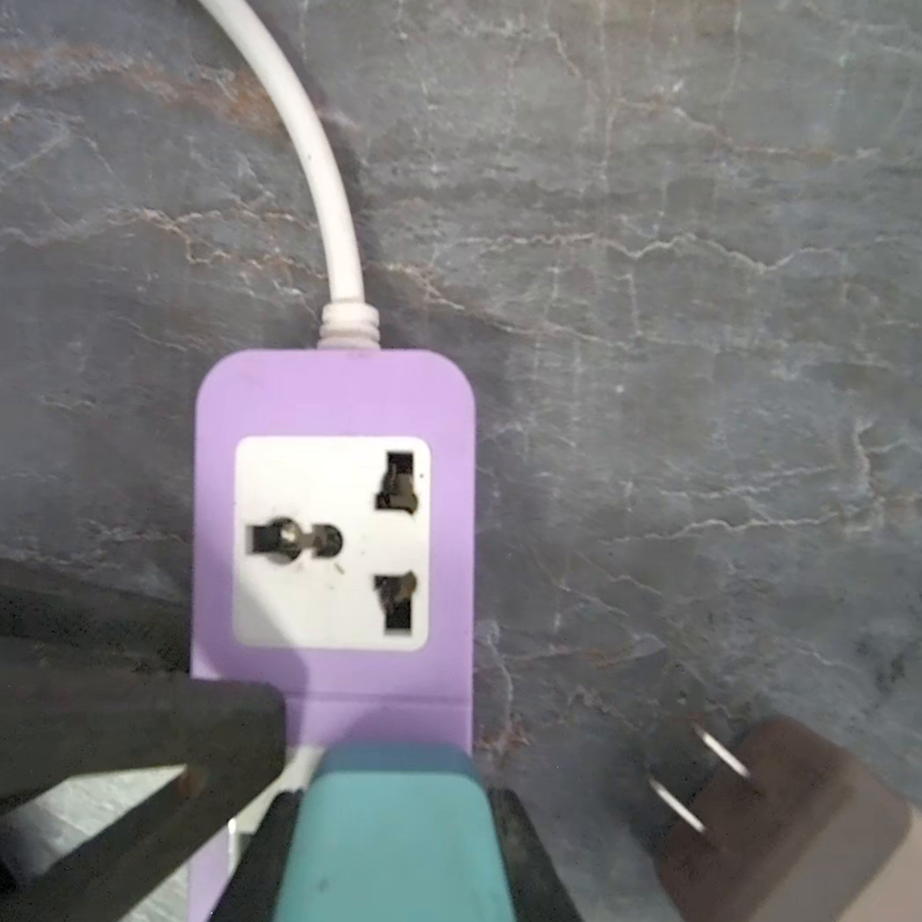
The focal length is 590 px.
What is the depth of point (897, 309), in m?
0.12
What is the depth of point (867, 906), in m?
0.10
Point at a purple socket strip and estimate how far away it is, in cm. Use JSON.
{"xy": [359, 696], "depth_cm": 10.0}
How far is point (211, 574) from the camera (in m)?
0.10
